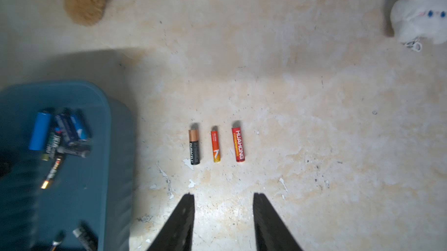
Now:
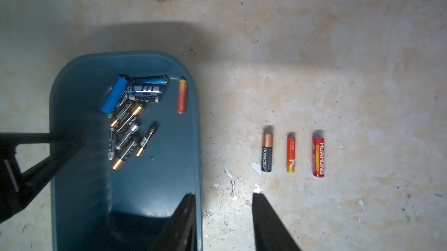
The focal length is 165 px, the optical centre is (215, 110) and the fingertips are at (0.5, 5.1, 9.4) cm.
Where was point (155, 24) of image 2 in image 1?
[86, 45]
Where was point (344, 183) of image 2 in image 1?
[265, 165]
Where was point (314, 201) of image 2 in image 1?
[242, 186]
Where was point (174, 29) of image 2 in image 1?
[104, 48]
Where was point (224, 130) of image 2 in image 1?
[156, 132]
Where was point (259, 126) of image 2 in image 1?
[186, 125]
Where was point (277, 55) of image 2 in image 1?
[195, 61]
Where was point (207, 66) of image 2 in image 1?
[135, 77]
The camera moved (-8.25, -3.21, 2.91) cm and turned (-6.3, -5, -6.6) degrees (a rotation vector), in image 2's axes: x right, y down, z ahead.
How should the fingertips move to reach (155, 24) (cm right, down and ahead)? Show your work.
Match in image 1: (86, 45)
Lens distortion: small
With the camera's turn undone = (86, 45) rotated by (6.3, 5, 6.6) degrees = (111, 14)
Shift in x = 111 − 155 = -44 px
Pixels from centre = 111 − 215 = -104 px
Depth = (focal length × move right − pixels from centre × move ahead) / shift = (165 × (-8.25) − (-104) × 2.91) / (-44) = (-1361.25 − (-302.64)) / (-44) = -1058.61 / (-44) = 24.1 cm
Right of the camera ≈ -8.7 cm
Down from the camera ≈ -11.7 cm
Offset = (right, down, depth) − fingertips = (-8.7, -11.7, 24.1) − (0.5, 5.1, 9.4) = (-9.2, -16.8, 14.7) cm
Would the fingertips close on that exact spot? no
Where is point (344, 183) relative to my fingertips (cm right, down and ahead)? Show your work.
Match in image 1: (265, 165)
Lens distortion: small
With the camera's turn undone = (265, 165) rotated by (6.3, 5, 6.6) degrees = (274, 153)
Shift in x = 274 − 344 = -70 px
Pixels from centre = 274 − 215 = 59 px
Depth = (focal length × move right − pixels from centre × move ahead) / shift = (165 × (-8.25) − 59 × 2.91) / (-70) = (-1361.25 − 171.69) / (-70) = -1532.94 / (-70) = 21.9 cm
Right of the camera ≈ 17.2 cm
Down from the camera ≈ 9.1 cm
Offset = (right, down, depth) − fingertips = (17.2, 9.1, 21.9) − (0.5, 5.1, 9.4) = (16.7, 4.0, 12.5) cm
Would the fingertips close on that exact spot? no
